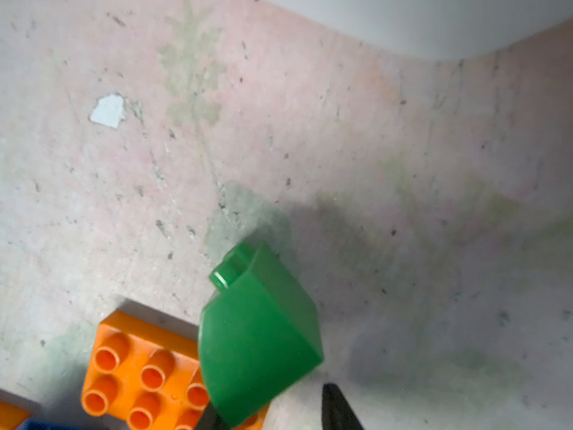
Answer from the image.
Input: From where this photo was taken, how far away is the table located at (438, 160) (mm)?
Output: Roughly 96 mm.
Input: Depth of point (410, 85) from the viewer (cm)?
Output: Approximately 9.3 cm.
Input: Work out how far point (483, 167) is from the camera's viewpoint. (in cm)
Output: That's 9.6 cm.
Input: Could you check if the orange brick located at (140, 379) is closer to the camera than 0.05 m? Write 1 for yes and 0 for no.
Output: 0
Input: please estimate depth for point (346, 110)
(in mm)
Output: Approximately 94 mm.
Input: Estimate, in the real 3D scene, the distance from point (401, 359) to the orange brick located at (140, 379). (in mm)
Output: 88 mm or so.
